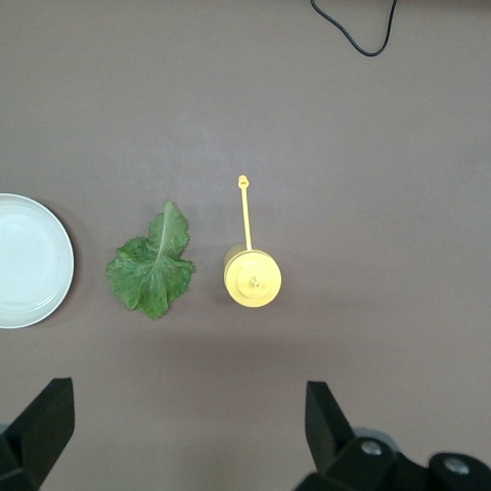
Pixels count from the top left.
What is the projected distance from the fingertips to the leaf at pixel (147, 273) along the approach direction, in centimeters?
Still 41.8 centimeters.
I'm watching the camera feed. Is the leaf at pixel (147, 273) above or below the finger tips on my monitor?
The leaf at pixel (147, 273) appears above the finger tips in the photo.
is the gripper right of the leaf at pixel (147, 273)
yes
